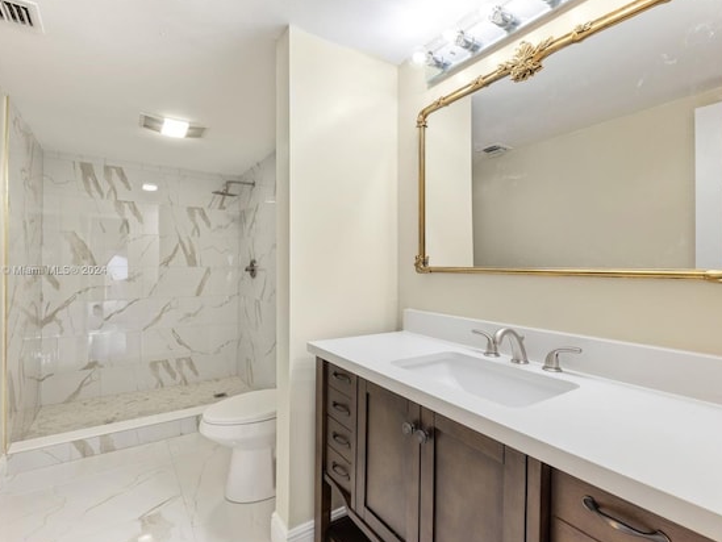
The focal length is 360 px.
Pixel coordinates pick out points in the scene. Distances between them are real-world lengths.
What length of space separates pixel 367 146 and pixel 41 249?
3.10 m

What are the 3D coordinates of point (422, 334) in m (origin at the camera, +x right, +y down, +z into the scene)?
(0.30, 0.31, 1.75)

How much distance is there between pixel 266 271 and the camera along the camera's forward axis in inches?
132

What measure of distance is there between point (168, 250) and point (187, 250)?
17 centimetres

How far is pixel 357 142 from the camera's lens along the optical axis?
1.78 metres

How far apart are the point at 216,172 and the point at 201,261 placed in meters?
0.95

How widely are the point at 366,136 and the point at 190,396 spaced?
294cm

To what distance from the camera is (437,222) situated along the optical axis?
1.75 m

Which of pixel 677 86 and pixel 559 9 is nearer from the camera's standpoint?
pixel 677 86

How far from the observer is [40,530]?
5.72 ft

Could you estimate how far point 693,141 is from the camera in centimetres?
98

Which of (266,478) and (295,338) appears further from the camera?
(266,478)

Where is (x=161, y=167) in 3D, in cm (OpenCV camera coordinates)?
(-200, -104, 362)

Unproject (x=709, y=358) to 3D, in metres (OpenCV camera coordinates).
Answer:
(0.88, 0.22, 0.92)

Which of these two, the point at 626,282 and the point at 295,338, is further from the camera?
the point at 295,338

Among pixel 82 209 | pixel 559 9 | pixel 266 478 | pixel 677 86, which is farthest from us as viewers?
pixel 82 209

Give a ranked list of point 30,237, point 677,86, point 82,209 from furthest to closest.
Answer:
point 82,209 > point 30,237 > point 677,86

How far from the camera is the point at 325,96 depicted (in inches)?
66.2

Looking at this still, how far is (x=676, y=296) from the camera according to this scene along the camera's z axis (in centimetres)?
100

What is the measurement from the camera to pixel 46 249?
3160 millimetres

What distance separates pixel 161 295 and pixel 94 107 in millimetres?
1909

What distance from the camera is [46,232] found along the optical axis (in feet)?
10.4

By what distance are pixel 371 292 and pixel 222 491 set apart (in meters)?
1.45
